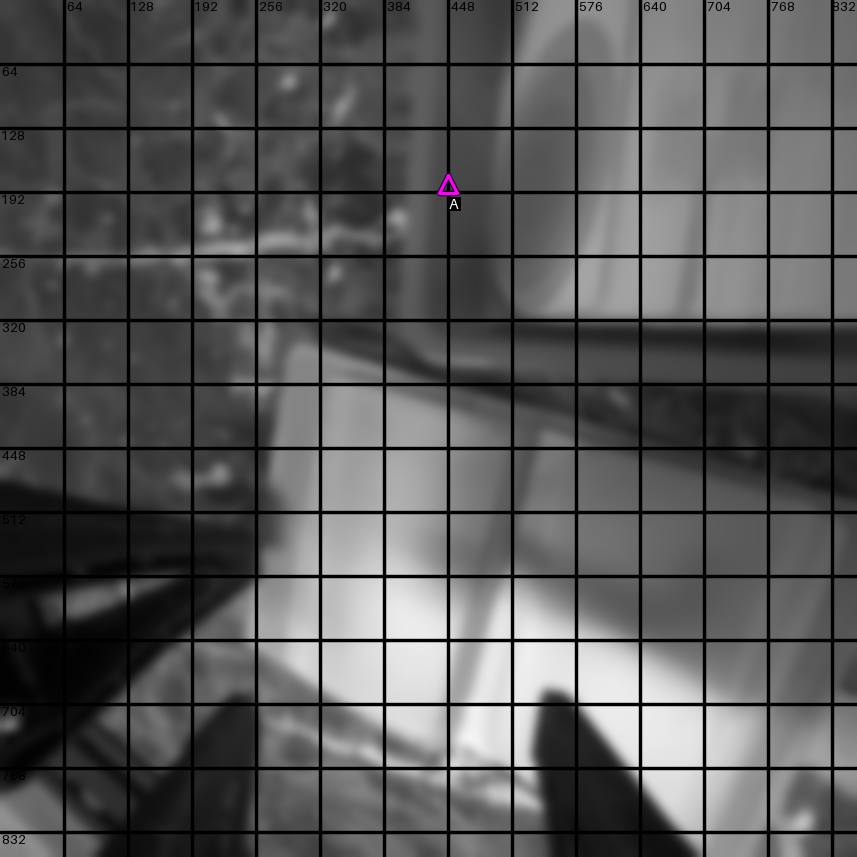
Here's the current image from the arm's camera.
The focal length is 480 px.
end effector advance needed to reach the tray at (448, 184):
62 mm.
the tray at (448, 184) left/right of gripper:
Right.
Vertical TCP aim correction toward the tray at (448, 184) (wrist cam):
Up.
